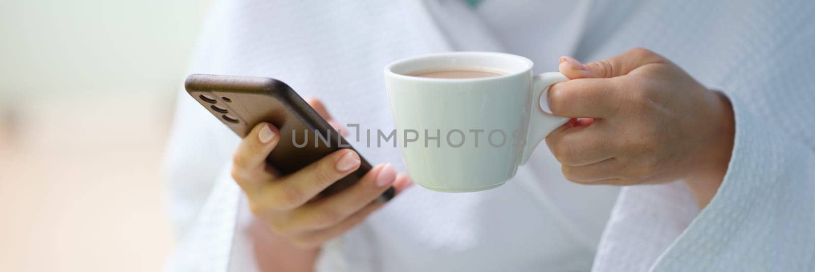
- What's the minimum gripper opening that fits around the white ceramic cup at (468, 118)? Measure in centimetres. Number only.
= 7.8
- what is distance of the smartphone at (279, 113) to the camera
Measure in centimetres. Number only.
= 62.5
